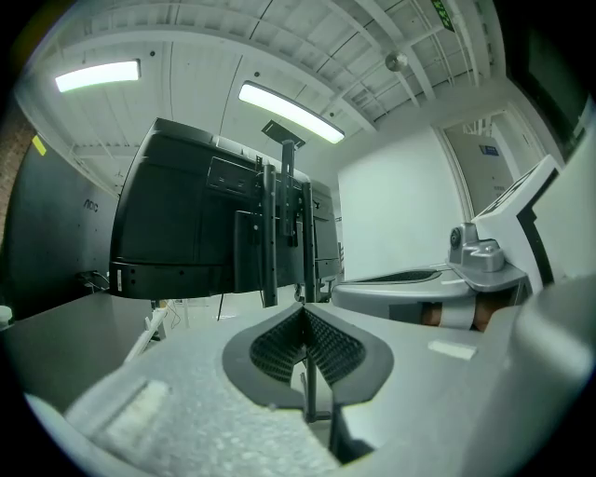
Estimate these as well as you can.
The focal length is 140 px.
What's the z-distance of the spot at pixel <203, 160> from the camera (centimeters)? Answer in JSON.
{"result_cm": 44.2}

What's the z-distance of the spot at pixel <302, 117> from the camera (centimeters)? Answer in JSON.
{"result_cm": 113.6}

What's the z-distance of the spot at pixel <293, 268> from the camera (centimeters)? Answer in JSON.
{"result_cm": 63.3}

What's the z-distance of the spot at pixel <378, 114> from the camera (centimeters)? Answer in JSON.
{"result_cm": 135.2}

What's the z-distance of the spot at pixel <223, 148> from the camera (centimeters)? Answer in JSON.
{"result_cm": 51.3}

What's the z-distance of the spot at pixel <179, 171> from the camera (centimeters)? Answer in JSON.
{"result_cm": 37.8}

What depth would a depth sensor at the camera report for the spot at pixel <331, 271> (centimeters)? Answer in JSON.
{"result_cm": 84.3}

